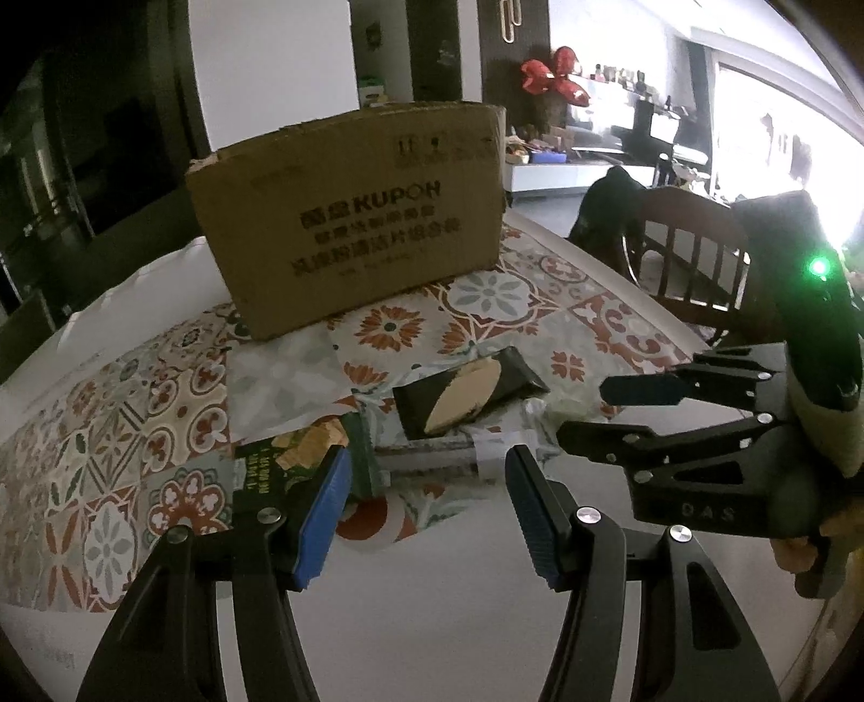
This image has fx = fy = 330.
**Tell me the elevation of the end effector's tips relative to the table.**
4.4 cm

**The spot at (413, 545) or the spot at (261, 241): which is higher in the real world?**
The spot at (261, 241)

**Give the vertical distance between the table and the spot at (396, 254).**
4.1 cm

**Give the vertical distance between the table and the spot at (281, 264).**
6.3 cm

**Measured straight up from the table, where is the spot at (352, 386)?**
0.0 cm

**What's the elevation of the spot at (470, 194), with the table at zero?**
8.1 cm

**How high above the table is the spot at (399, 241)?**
5.2 cm

